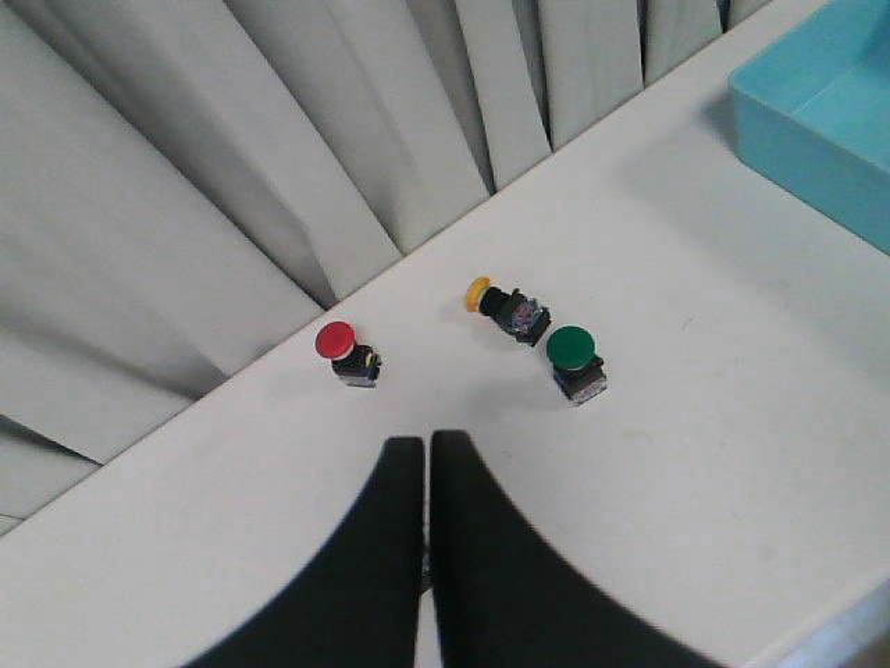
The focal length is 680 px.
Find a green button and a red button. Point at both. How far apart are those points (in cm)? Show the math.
Green button: at (570, 344), depth ≈ 54.7 cm
Red button: at (335, 340), depth ≈ 62.9 cm
Gap across the image ≈ 20.2 cm
Depth gap = 62.9 - 54.7 = 8.2 cm
Total distance = √(gap across the image² + depth gap²) = √(20.2² + 8.2²) = 21.8 cm
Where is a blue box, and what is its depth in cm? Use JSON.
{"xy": [811, 98], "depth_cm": 67.4}
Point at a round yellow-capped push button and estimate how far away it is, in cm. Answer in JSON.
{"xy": [477, 288], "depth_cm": 65.7}
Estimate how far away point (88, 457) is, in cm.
72.4
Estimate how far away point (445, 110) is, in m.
0.63
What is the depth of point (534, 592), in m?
0.07
